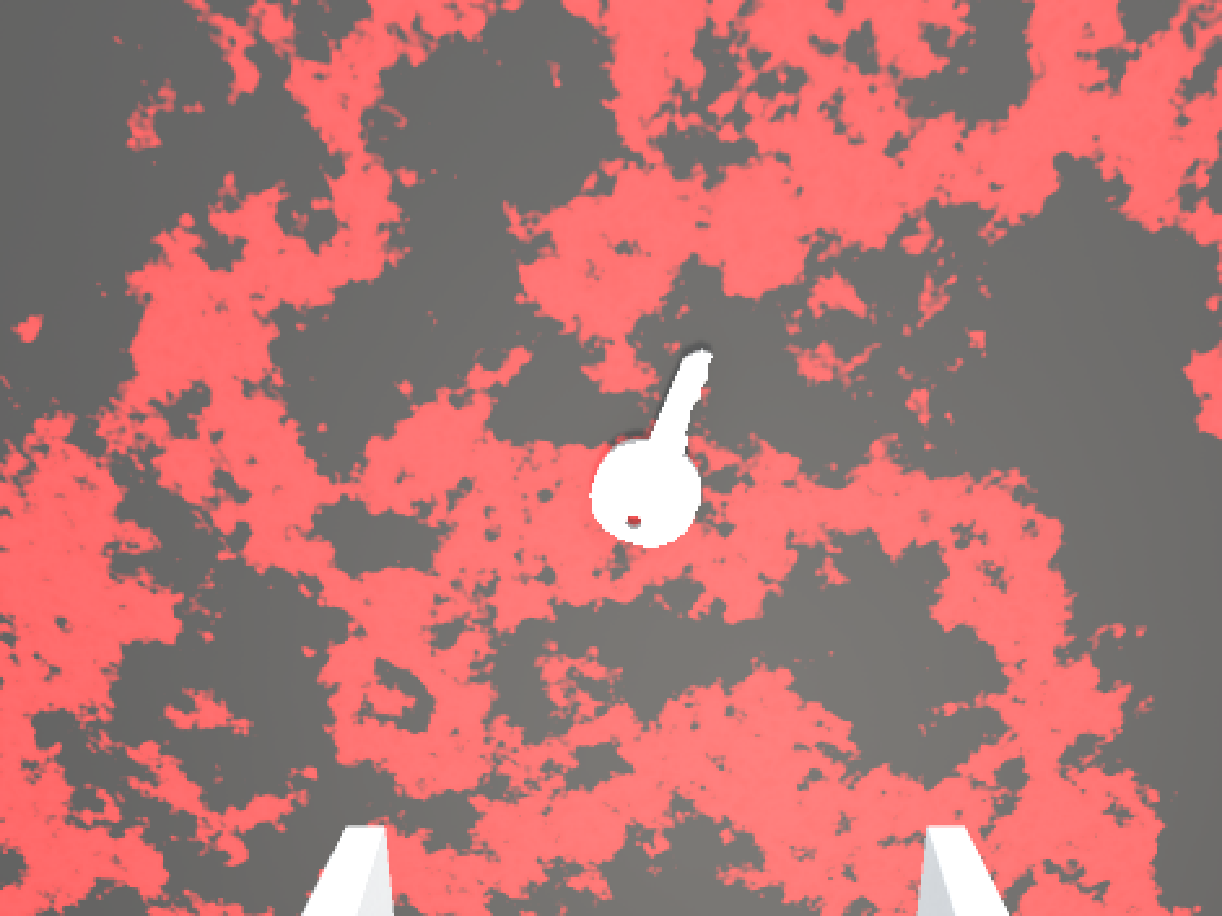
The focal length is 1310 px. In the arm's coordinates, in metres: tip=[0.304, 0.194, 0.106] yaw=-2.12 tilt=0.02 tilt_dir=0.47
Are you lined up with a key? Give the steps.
Key: pixel (655, 470)
Spot straight below the gripper: (666, 460)
Offset right in the image ≈ -0.003 m
Offset up in the image ≈ -0.002 m
Image right, in the arm's axes = (cos(yaw), sin(yaw)) = (cos(-2.12), sin(-2.12)) = (-0.522, -0.853)
Image up, in the arm's axes = (-sin(yaw), cos(yaw)) = (0.853, -0.522)
Move = offset right * image right + offset up * image up = -0.003 * (-0.522, -0.853) + (-0.002) * (0.853, -0.522) = (0.000, 0.004) m
New position = tip + move = (0.304, 0.194) + (0.000, 0.004) = (0.304, 0.198) m
Distance to move = sqrt(0.000^2 + 0.004^2) = 0.004 m
Lined up (within 0.02 m)? 0.004 < 0.02, so yes
